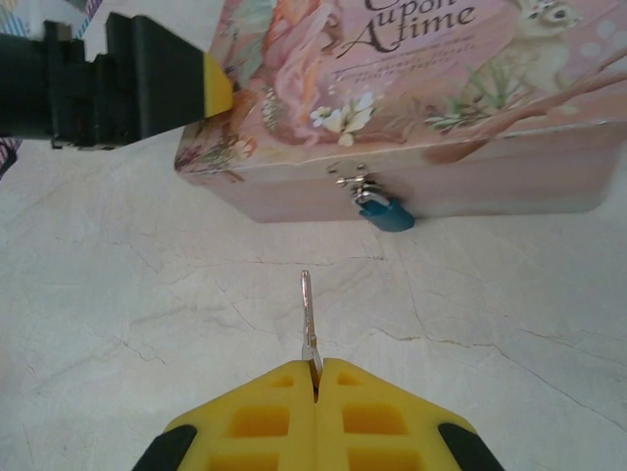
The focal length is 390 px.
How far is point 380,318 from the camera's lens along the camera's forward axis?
9.48 inches

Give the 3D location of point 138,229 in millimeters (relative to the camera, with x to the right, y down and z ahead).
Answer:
(-171, -8, 386)

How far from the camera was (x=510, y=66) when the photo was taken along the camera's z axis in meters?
0.165

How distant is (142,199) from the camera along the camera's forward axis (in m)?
0.400

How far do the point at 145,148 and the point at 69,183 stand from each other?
0.444 ft

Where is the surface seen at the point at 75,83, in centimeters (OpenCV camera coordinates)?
(-11.9, -7.8, 19.5)

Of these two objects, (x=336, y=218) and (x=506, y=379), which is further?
(x=336, y=218)

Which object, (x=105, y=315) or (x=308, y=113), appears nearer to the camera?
(x=308, y=113)

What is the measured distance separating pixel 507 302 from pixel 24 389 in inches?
17.55

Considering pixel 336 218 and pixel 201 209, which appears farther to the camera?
pixel 201 209

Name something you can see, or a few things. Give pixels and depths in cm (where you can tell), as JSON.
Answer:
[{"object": "small clasp", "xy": [350, 182], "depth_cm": 21.4}, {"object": "padlock", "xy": [385, 212], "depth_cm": 22.2}, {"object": "key", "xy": [309, 320]}]

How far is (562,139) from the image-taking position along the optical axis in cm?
15.1

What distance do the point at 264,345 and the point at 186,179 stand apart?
0.126m

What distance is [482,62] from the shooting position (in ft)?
0.566

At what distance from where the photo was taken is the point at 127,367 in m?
0.326

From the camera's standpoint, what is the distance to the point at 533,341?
19.9 centimetres

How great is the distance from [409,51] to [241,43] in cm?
12.7

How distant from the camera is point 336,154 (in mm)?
193
